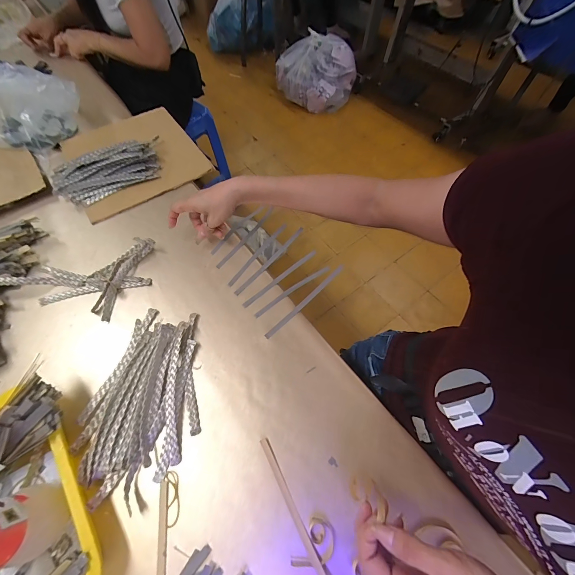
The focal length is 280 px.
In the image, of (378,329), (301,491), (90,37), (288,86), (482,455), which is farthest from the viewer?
(288,86)

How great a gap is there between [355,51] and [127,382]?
2.663 m

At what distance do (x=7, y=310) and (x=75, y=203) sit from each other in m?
0.228

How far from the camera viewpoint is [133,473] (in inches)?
13.59

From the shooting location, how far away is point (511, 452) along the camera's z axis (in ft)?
0.694

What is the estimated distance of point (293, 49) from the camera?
1.932m

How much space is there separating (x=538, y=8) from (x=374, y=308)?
130.0 cm

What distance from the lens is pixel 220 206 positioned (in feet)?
1.446

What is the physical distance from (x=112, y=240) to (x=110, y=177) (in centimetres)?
14.5

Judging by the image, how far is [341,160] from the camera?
1.690 m

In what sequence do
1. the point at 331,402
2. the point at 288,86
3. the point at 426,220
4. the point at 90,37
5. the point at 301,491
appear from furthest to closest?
1. the point at 288,86
2. the point at 90,37
3. the point at 331,402
4. the point at 301,491
5. the point at 426,220

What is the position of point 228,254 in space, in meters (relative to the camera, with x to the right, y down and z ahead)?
(-0.107, -0.060, 0.509)

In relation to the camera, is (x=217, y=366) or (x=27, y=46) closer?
(x=217, y=366)

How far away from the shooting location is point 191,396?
0.396m

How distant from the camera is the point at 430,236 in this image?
1.054 feet

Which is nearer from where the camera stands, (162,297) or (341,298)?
(162,297)

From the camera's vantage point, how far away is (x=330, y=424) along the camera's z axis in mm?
389

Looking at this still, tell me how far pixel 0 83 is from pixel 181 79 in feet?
1.981

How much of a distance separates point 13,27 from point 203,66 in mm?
1351

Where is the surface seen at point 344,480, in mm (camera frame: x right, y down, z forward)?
(70, 236, 358)

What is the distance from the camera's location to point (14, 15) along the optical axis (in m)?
0.858

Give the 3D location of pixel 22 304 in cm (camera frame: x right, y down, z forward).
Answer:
(-42.8, 2.7, 44.9)

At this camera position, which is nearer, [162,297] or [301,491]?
[301,491]
